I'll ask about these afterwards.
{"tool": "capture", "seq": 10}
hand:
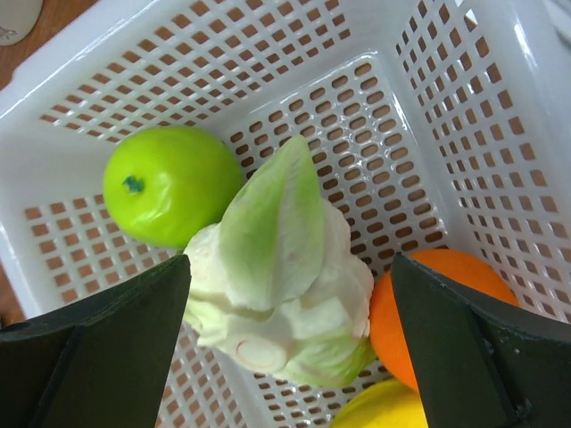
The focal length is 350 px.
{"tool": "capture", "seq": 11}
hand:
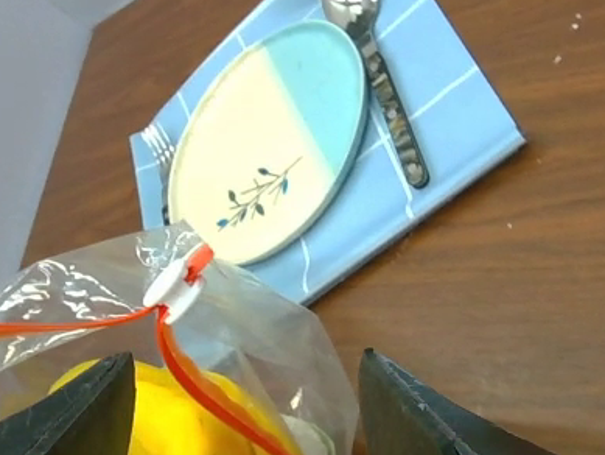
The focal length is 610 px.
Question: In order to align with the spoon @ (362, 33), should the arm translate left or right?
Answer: Right!

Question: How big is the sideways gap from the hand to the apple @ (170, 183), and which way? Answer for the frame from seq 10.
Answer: It comes to 0.063 m to the left.

